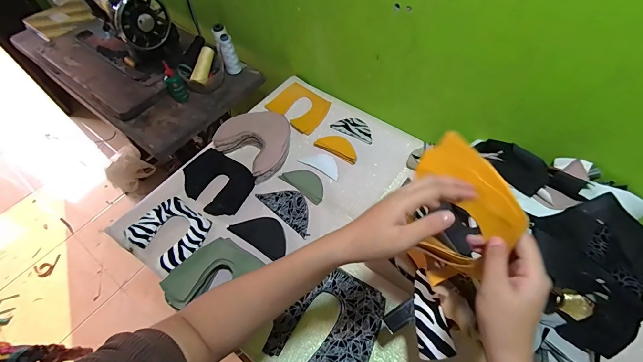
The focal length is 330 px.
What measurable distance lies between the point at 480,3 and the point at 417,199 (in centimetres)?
37.8

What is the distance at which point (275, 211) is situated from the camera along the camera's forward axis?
0.71 m

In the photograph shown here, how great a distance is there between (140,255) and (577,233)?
30.65 inches

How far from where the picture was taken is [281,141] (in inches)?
31.08

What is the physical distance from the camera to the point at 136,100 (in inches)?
35.92

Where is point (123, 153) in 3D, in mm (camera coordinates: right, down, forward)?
(-911, -126, 1507)

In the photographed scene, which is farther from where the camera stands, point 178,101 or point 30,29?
point 30,29

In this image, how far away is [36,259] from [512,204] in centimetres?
184.1

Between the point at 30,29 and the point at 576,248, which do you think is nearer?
the point at 576,248

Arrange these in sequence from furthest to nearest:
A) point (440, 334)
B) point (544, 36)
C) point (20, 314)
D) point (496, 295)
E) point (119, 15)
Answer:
point (20, 314) > point (119, 15) > point (544, 36) > point (440, 334) > point (496, 295)

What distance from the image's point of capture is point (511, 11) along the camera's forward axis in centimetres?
47.8

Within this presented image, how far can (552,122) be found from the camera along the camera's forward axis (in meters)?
0.57

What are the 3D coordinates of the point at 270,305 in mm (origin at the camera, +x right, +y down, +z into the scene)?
(-54, 130, 341)

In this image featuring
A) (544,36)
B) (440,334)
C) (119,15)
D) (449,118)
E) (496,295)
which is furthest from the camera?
(119,15)

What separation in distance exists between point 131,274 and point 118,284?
61 millimetres

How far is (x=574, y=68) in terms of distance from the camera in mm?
495

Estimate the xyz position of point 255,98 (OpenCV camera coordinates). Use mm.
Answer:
(-192, -239, 948)

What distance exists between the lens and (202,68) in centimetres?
90.6

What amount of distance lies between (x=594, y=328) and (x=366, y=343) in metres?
0.32

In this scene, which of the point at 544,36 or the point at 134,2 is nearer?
the point at 544,36

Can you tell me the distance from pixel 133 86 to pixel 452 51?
81.7 cm

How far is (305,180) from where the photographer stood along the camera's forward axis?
0.75 m

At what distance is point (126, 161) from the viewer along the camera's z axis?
1515mm
